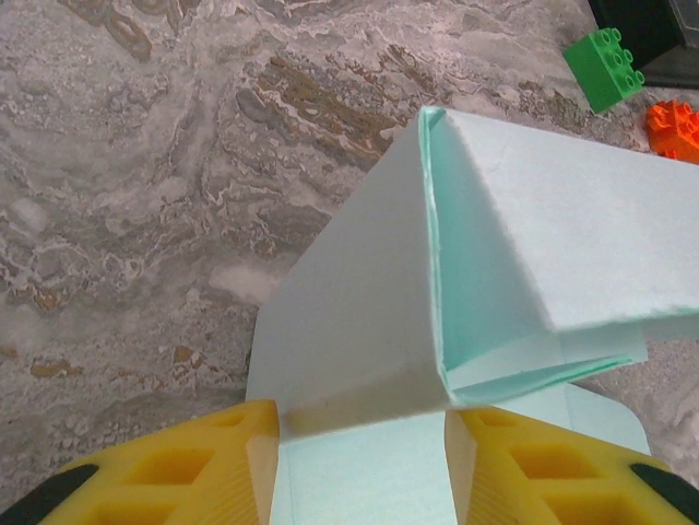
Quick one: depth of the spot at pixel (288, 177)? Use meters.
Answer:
The depth is 0.166 meters.
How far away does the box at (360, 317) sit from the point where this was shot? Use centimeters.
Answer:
It's about 7.9 centimeters away.
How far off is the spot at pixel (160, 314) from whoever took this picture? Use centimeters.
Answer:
Looks like 13.3 centimeters.
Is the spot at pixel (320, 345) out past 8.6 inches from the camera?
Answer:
No.
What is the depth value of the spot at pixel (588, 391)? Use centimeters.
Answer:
Close to 21.3 centimeters.
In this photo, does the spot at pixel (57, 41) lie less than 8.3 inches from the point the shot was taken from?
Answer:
Yes.
